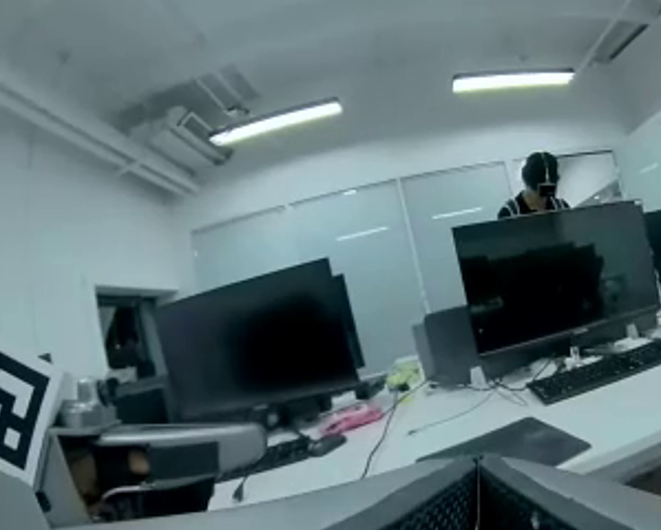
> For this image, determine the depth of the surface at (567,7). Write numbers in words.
Two hundred twenty-two centimetres
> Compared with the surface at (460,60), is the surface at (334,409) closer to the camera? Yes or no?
Yes
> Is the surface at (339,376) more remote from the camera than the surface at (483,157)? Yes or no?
No
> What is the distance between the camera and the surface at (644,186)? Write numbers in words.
Two hundred fifty centimetres
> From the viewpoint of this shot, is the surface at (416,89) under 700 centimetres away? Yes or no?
Yes
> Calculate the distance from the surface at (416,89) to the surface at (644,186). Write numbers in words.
Two hundred eighty centimetres
